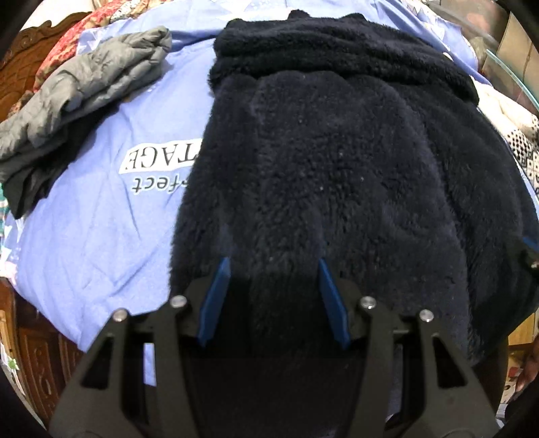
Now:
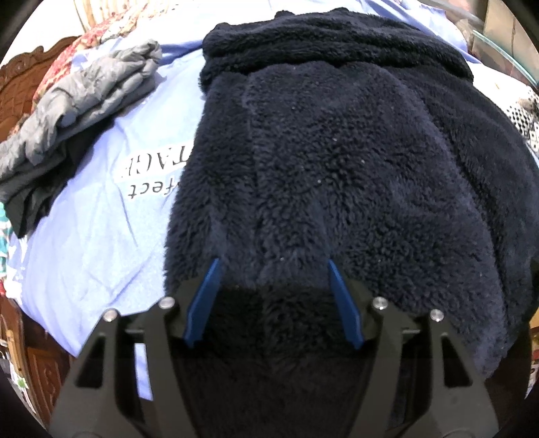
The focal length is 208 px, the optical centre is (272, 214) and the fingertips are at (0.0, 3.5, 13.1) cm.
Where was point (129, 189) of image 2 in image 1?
[134, 182]
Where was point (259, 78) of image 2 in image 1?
[269, 85]
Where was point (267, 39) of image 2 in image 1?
[280, 44]
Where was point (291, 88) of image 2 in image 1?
[299, 100]
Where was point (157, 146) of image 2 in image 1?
[163, 141]
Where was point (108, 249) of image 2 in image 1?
[112, 241]
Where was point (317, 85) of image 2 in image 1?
[325, 99]
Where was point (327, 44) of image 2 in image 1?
[339, 55]
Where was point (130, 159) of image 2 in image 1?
[135, 151]
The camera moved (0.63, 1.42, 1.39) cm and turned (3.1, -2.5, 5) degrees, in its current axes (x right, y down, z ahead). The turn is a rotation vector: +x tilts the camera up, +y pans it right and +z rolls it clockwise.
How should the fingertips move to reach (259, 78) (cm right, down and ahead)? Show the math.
In image 1: (269, 85)
Lens distortion: too large to triangulate
Depth by eye: about 16.7 cm
Right of the camera: about -1.2 cm
Down from the camera: about -13.0 cm
From the fingertips = (right, down, depth) - fingertips = (-1.2, -13.0, 16.7) - (0.0, 3.5, 13.1) = (-1.2, -16.5, 3.6) cm
Is that point where the fingertips would close? no
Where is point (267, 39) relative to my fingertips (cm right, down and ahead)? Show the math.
In image 1: (280, 44)
Lens distortion: too large to triangulate
Depth by eye: about 17.0 cm
Right of the camera: about -0.5 cm
Down from the camera: about -19.5 cm
From the fingertips = (right, down, depth) - fingertips = (-0.5, -19.5, 17.0) - (0.0, 3.5, 13.1) = (-0.5, -23.0, 3.9) cm
Is that point where the fingertips would close? no
